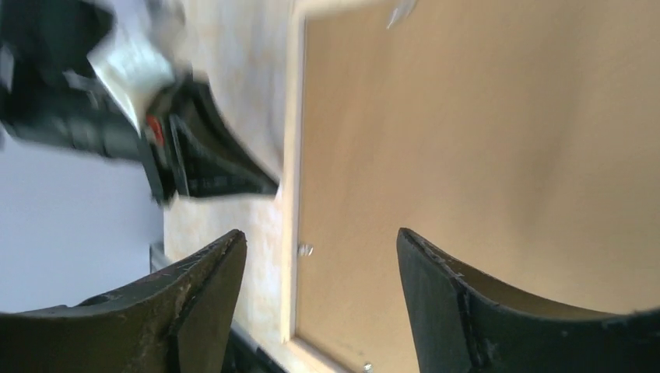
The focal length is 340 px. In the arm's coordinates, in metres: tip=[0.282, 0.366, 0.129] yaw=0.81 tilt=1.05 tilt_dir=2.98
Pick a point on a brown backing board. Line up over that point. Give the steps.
Brown backing board: at (482, 108)
Going straight down, the gripper lands at: (443, 210)
Error right in the picture ~ 0.026 m
Error up in the picture ~ 0.067 m
Picture right, in the arm's axes = (cos(yaw), sin(yaw)) = (cos(0.81), sin(0.81)) = (0.689, 0.724)
Picture up, in the arm's axes = (-sin(yaw), cos(yaw)) = (-0.724, 0.689)
Move = error right * picture right + error up * picture up = 0.026 * (0.689, 0.724) + 0.067 * (-0.724, 0.689) = (-0.031, 0.065) m
New position = tip + move = (0.282, 0.366) + (-0.031, 0.065) = (0.251, 0.431) m
Length of the move = sqrt((-0.031)**2 + 0.065**2) = 0.072 m
Lined up before moving (within 0.02 m)? 0.072 >= 0.02, so no
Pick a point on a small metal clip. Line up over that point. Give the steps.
Small metal clip: at (394, 19)
Going straight down, the gripper lands at: (443, 210)
Error right in the picture ~ -0.036 m
Error up in the picture ~ 0.138 m
Picture right, in the arm's axes = (cos(yaw), sin(yaw)) = (cos(0.81), sin(0.81)) = (0.689, 0.724)
Picture up, in the arm's axes = (-sin(yaw), cos(yaw)) = (-0.724, 0.689)
Move = error right * picture right + error up * picture up = -0.036 * (0.689, 0.724) + 0.138 * (-0.724, 0.689) = (-0.125, 0.069) m
New position = tip + move = (0.282, 0.366) + (-0.125, 0.069) = (0.157, 0.435) m
Length of the move = sqrt((-0.125)**2 + 0.069**2) = 0.143 m
Lined up before moving (within 0.02 m)? 0.143 >= 0.02, so no
